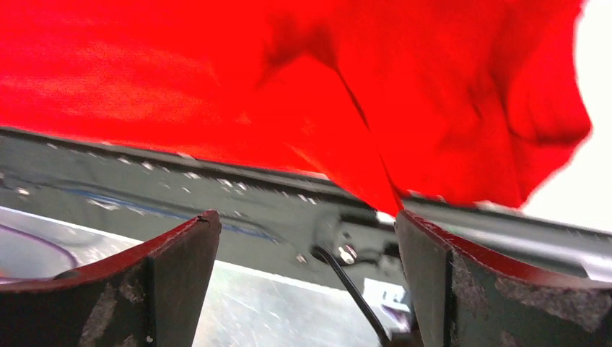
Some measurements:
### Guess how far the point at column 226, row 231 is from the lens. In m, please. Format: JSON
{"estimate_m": 0.330}

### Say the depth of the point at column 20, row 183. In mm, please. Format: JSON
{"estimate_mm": 374}

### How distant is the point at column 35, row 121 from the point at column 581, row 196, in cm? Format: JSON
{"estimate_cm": 46.7}

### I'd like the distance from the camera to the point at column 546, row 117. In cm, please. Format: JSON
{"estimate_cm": 18.6}

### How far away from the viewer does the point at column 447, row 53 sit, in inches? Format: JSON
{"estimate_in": 7.1}

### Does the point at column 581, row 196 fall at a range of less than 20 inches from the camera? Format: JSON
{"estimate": true}

